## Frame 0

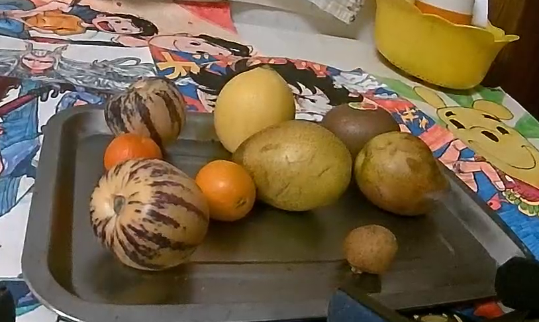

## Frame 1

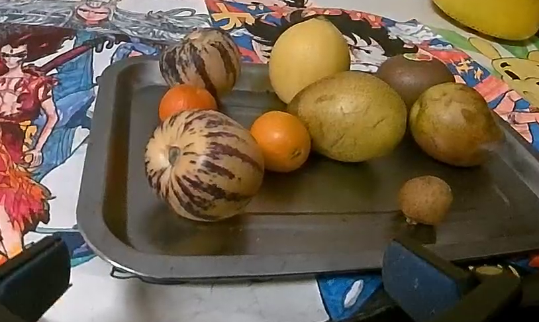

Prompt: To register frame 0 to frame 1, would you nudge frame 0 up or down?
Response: Up

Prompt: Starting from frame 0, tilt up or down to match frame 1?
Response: Down

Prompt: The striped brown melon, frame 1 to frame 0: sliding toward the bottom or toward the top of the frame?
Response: Toward the bottom

